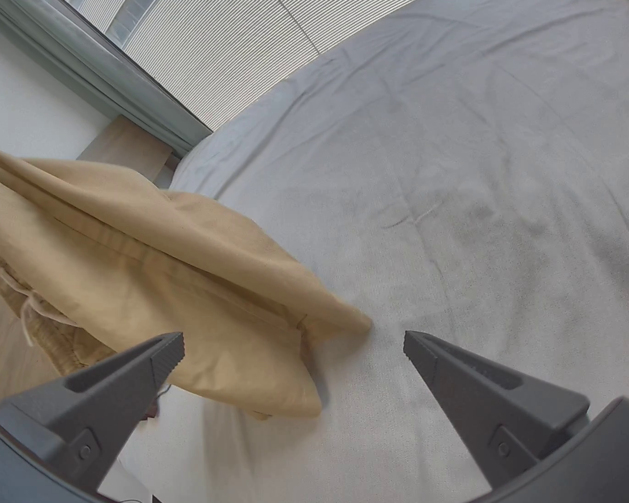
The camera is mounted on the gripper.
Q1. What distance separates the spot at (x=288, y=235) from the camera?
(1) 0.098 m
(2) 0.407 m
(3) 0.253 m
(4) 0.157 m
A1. (2)

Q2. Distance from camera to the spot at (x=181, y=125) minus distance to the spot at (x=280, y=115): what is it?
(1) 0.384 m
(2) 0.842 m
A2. (1)

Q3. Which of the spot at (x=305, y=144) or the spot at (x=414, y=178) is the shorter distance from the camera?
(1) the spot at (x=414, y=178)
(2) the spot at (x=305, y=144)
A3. (1)

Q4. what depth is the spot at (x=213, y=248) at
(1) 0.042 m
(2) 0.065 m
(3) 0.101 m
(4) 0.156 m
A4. (4)

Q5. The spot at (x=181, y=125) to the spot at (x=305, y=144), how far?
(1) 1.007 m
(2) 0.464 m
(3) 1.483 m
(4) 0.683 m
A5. (1)

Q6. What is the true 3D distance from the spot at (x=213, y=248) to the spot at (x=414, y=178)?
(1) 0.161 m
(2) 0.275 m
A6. (2)

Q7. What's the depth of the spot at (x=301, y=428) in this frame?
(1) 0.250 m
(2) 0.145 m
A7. (1)

